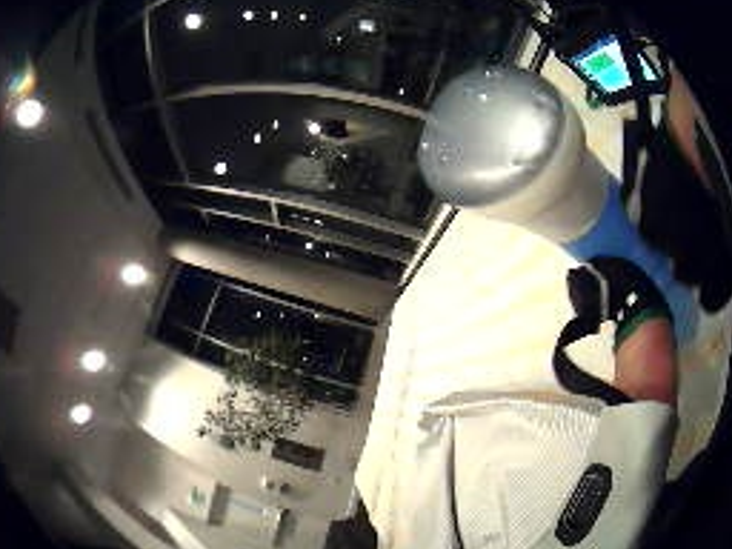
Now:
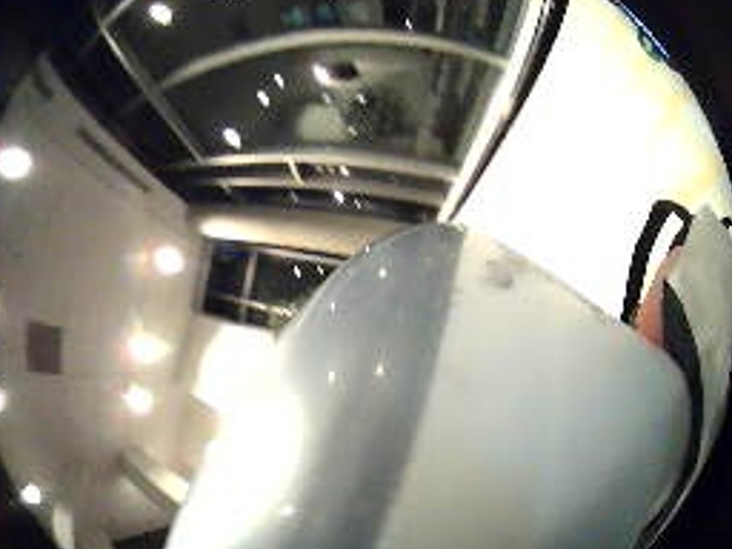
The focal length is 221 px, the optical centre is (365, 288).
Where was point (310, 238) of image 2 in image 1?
[277, 280]
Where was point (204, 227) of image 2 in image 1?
[175, 250]
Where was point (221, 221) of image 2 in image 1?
[193, 247]
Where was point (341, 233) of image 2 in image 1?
[309, 279]
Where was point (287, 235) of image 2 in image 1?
[255, 274]
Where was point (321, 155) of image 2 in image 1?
[301, 202]
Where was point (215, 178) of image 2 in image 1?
[196, 204]
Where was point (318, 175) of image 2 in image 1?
[295, 221]
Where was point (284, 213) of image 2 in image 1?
[256, 251]
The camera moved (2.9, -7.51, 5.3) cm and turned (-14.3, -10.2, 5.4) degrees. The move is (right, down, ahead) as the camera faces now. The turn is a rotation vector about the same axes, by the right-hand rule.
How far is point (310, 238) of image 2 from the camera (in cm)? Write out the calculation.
Same point in image 1: (277, 280)
Lens distortion: small
With the camera's turn undone = (277, 280) rotated by (14.3, 10.2, -5.4) degrees = (315, 232)
Parallax in y = 232 - 238 = -6 px, too small to triangulate
Estimated depth ≈ 252.6 cm
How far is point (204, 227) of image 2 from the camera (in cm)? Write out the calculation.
Same point in image 1: (175, 250)
Lens distortion: too large to triangulate
Estimated depth ≈ 250.1 cm
